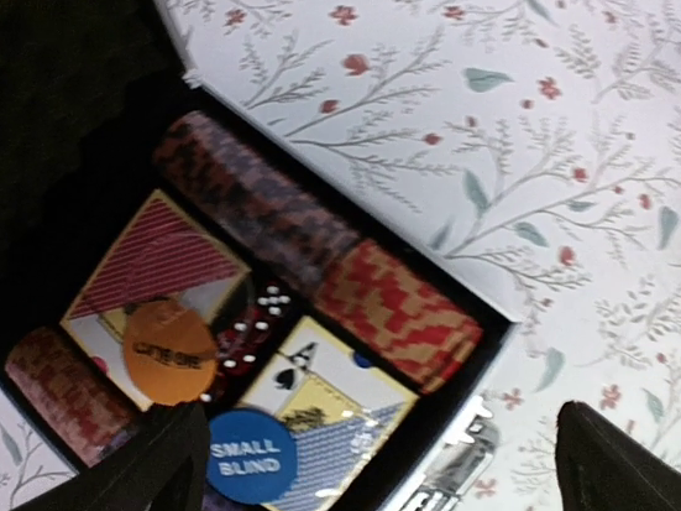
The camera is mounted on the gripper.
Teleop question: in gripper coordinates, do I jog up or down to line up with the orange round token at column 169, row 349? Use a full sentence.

To aim directly at the orange round token at column 169, row 349, the end effector must shift, in its own frame, down.

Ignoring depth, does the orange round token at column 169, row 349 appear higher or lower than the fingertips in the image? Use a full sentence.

The orange round token at column 169, row 349 is higher in the image.

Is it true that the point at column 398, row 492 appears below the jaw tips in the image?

Yes.

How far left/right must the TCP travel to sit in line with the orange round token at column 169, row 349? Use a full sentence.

Seen from the wrist camera, the orange round token at column 169, row 349 is offset from the fingertips by 0.096 m to the left.

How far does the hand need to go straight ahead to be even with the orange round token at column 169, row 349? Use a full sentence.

The forward offset of the orange round token at column 169, row 349 from the gripper's fingertips along the tool axis is 0.064 m.

